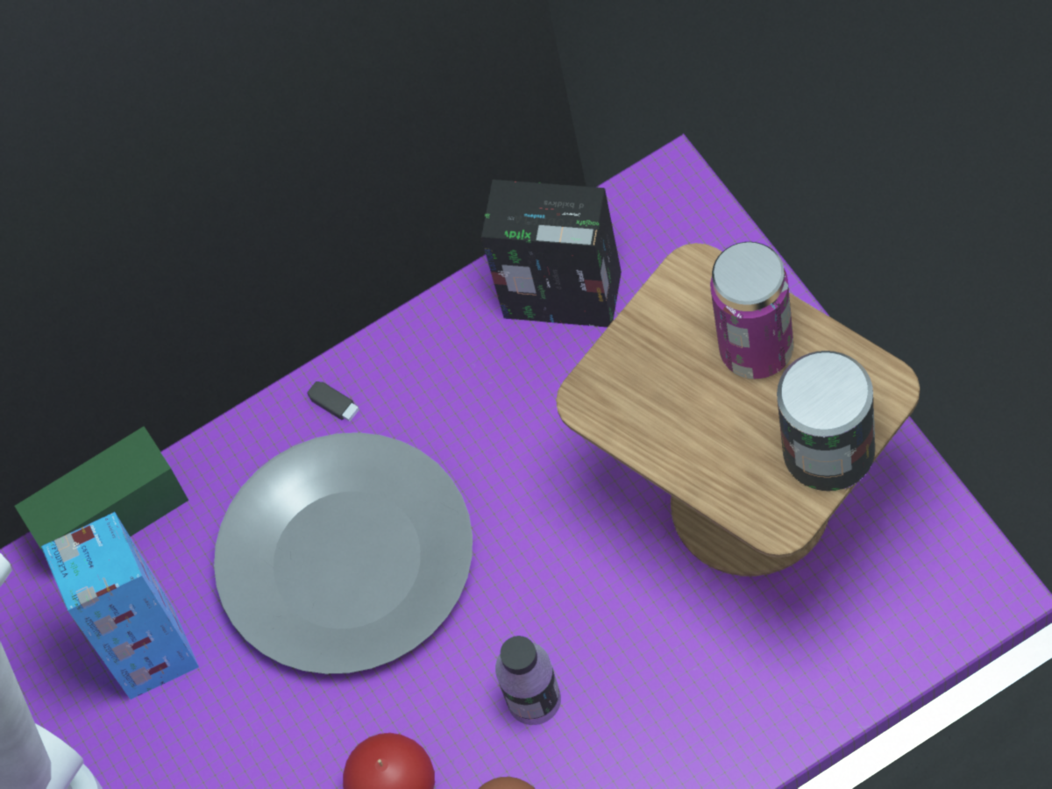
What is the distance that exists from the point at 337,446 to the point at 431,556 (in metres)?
0.138

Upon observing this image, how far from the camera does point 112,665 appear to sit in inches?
95.95

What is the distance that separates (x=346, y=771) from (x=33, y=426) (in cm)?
78.3

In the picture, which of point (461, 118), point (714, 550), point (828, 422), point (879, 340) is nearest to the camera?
point (828, 422)

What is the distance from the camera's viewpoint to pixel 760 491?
2282 millimetres

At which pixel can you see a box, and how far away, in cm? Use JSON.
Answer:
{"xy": [120, 606], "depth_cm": 235.5}

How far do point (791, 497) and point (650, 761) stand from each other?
11.46 inches

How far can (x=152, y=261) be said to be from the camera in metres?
2.905

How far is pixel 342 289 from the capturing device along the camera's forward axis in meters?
3.148

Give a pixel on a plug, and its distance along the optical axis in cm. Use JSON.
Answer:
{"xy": [332, 401], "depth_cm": 260.1}

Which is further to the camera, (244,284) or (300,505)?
(244,284)

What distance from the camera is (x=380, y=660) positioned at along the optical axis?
8.098 ft

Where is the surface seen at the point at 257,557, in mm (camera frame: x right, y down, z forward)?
(-240, 145, 2543)

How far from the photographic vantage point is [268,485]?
8.414 ft

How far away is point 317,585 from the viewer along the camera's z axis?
2.529 m

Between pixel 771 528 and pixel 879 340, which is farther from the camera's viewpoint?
pixel 879 340

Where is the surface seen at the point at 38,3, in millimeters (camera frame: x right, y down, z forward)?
(-430, -345, 2503)

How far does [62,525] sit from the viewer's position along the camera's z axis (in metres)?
2.514

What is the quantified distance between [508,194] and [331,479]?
12.03 inches
